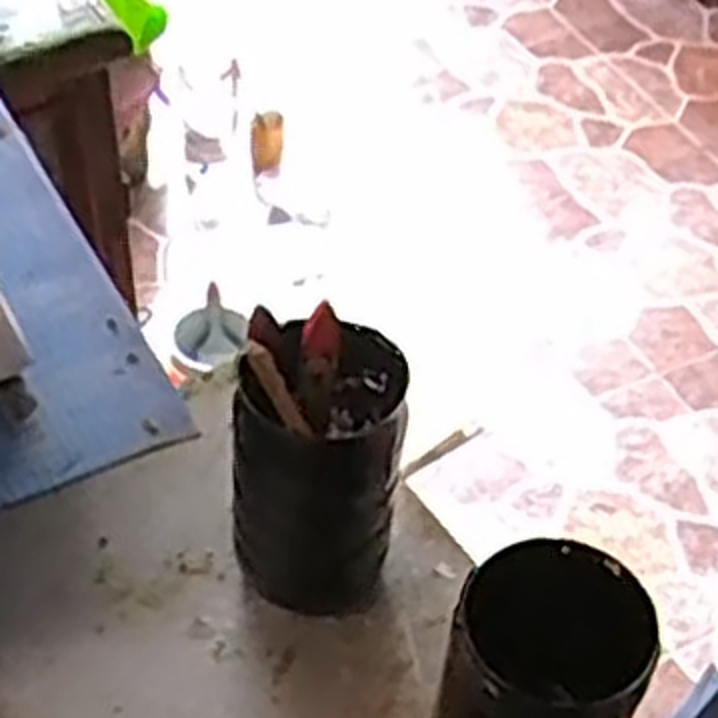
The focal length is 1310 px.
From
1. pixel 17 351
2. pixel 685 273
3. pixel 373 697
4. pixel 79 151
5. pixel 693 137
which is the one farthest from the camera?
pixel 693 137

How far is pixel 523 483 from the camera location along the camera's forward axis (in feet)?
5.876

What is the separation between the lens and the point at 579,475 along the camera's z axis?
182.5cm

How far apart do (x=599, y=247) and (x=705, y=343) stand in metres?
0.260

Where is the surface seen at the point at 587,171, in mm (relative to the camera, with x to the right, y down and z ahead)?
(391, -321, 2300)

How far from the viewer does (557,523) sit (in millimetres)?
1757

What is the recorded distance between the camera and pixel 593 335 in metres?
2.037

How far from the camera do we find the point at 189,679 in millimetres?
675

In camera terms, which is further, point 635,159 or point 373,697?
point 635,159

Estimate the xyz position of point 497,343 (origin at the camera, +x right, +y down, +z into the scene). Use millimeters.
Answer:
(209, -23, 2004)

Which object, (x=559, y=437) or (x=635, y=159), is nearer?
(x=559, y=437)

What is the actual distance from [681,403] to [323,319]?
1.410m

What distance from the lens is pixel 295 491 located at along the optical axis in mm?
625

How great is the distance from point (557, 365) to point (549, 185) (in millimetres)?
419

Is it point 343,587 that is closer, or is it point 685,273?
point 343,587

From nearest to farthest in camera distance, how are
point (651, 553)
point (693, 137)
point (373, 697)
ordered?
point (373, 697) → point (651, 553) → point (693, 137)

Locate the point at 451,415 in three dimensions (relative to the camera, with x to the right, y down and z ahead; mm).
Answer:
(132, 81, 1888)

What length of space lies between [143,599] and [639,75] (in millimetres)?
2013

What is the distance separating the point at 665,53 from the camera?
255.0 centimetres

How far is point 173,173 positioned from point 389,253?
0.388 meters

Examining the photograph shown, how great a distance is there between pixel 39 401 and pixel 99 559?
14.2 centimetres

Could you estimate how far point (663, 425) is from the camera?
1.919 metres

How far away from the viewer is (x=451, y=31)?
8.280ft
